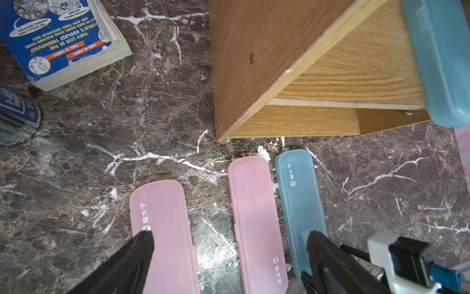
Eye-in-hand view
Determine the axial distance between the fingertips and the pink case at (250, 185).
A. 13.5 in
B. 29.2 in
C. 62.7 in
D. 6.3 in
D. 6.3 in

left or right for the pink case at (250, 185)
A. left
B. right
B. right

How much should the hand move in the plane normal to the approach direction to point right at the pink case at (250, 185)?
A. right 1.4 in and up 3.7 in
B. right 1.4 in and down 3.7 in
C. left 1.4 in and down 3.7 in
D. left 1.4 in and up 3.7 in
B. right 1.4 in and down 3.7 in

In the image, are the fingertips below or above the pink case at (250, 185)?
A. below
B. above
A. below

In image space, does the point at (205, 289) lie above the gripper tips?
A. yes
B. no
B. no

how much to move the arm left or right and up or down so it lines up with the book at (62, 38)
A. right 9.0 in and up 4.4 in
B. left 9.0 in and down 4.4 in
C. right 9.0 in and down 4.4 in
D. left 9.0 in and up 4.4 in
D. left 9.0 in and up 4.4 in

